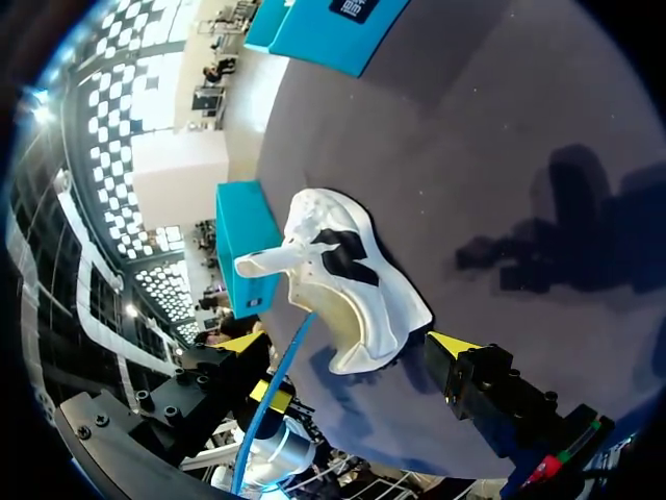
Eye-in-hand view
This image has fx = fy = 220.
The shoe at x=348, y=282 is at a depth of 0.229 m.
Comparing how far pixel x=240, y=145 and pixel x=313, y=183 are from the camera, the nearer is pixel x=313, y=183.
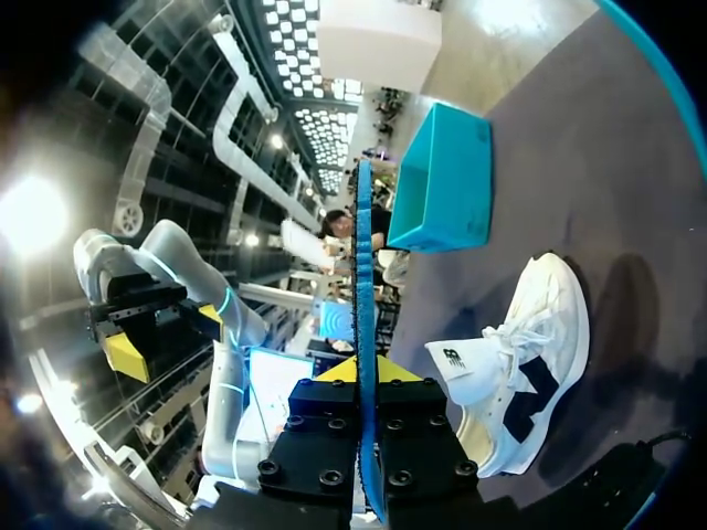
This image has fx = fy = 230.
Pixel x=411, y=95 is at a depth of 5.000 m.
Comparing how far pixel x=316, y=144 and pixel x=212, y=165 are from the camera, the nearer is pixel x=212, y=165.
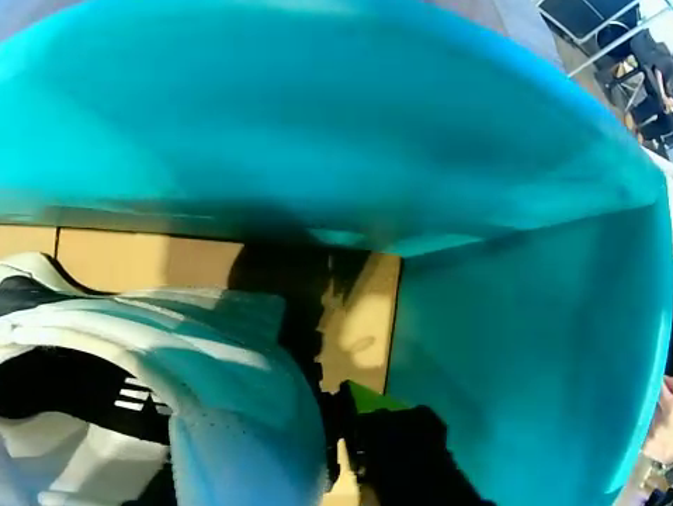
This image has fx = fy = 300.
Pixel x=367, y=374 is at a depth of 0.152 m.
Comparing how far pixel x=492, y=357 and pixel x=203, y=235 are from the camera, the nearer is pixel x=492, y=357.
